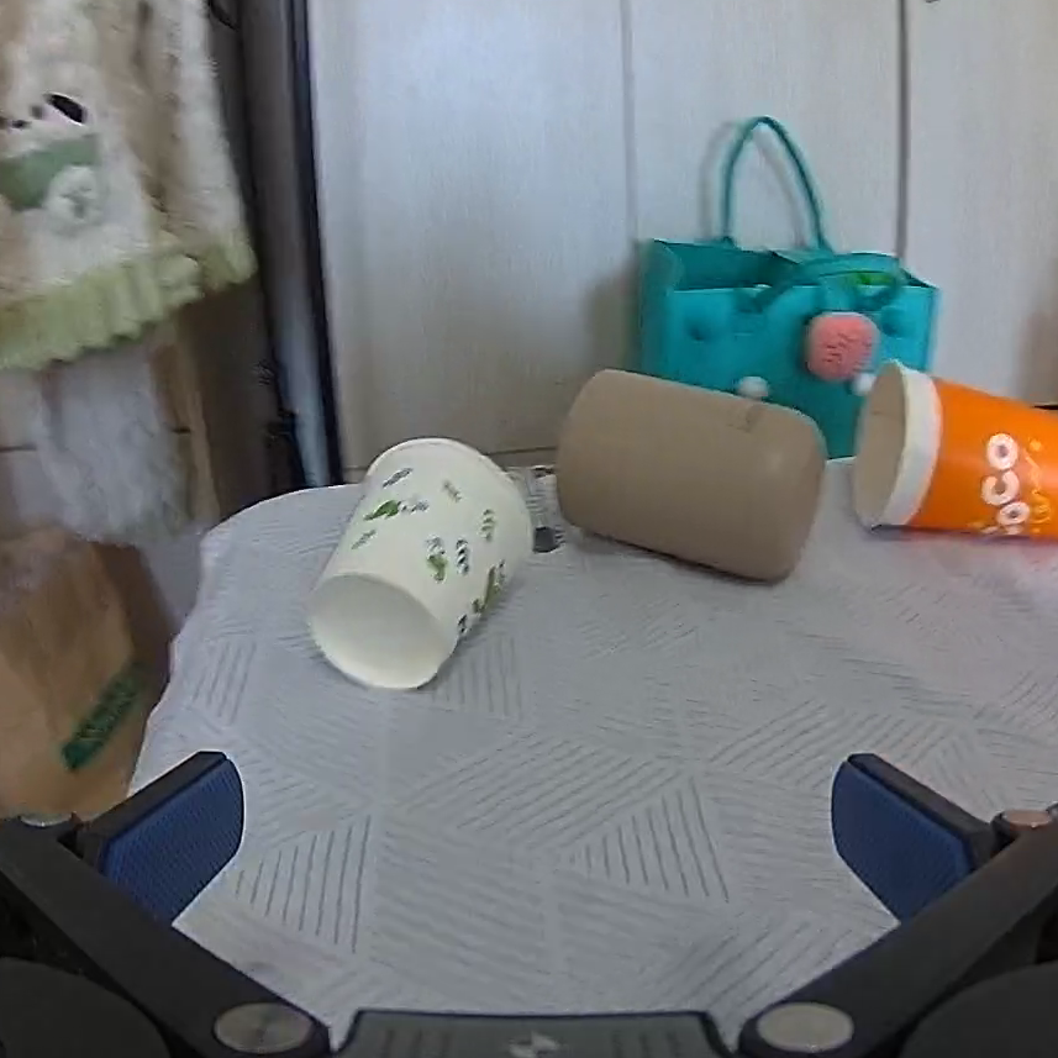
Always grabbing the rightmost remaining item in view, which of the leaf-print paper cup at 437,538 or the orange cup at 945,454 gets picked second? the leaf-print paper cup
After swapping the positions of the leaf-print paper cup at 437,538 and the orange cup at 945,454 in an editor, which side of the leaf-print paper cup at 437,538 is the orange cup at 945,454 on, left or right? left
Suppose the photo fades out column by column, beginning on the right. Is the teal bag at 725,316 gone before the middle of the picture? yes
